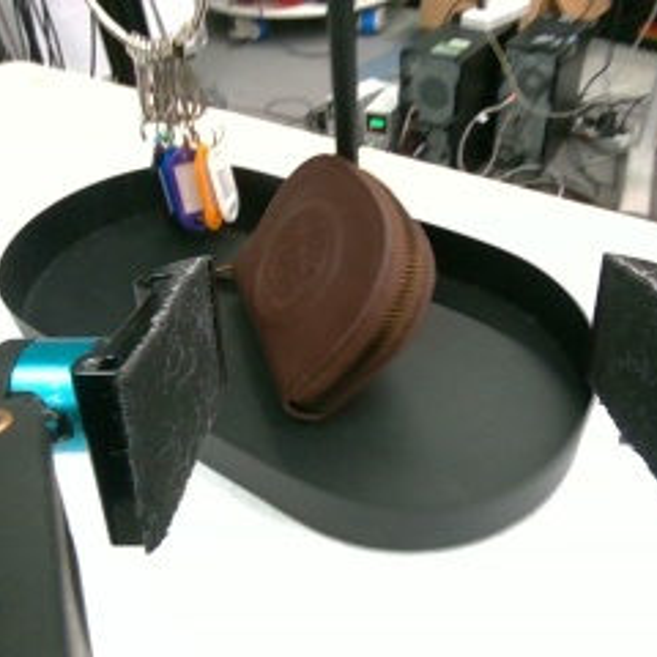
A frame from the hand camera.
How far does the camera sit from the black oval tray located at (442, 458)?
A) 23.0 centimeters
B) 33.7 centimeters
A) 23.0 centimeters
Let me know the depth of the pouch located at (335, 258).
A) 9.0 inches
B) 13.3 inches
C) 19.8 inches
A) 9.0 inches
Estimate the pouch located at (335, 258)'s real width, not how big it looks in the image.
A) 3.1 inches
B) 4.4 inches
A) 3.1 inches
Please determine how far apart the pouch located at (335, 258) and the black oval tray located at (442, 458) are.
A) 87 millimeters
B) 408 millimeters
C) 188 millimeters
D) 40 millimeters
A) 87 millimeters
